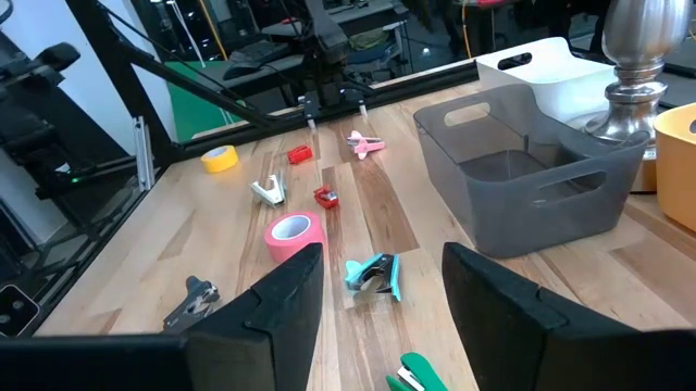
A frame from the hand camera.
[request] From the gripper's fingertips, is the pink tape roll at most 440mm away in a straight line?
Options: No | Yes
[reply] Yes
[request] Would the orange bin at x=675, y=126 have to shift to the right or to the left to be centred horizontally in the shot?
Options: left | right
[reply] left
